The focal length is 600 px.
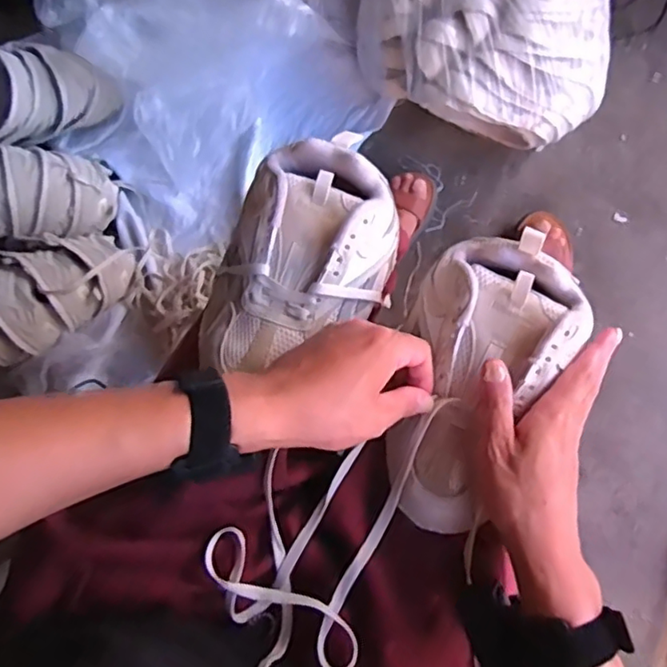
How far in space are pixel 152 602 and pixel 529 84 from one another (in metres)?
0.800

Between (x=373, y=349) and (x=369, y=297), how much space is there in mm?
98

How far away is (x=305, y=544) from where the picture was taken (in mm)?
452

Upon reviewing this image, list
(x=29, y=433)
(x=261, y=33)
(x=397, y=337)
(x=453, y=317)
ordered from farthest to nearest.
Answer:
(x=261, y=33), (x=453, y=317), (x=397, y=337), (x=29, y=433)

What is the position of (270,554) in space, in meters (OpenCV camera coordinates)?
(-0.044, 0.157, 0.455)

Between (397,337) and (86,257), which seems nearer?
(397,337)

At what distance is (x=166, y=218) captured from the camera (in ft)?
3.189

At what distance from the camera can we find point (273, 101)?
0.970 m

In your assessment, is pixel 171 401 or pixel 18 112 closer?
pixel 171 401

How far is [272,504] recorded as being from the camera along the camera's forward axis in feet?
1.482

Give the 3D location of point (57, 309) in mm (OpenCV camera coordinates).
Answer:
(-384, -39, 853)

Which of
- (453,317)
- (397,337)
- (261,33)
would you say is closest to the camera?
(397,337)

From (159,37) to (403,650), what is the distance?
86.4cm

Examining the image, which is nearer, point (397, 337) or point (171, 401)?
point (171, 401)

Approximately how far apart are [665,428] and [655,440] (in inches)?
0.93

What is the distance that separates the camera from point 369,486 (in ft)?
1.495

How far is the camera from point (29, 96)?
88.1cm

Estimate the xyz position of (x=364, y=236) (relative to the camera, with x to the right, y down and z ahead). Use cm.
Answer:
(2.3, -7.3, 43.3)

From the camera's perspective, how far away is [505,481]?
0.386 meters

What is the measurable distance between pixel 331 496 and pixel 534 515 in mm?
148

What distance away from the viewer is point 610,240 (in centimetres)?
92.6

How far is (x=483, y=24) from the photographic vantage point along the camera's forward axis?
833mm

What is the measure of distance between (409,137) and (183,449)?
0.789 meters
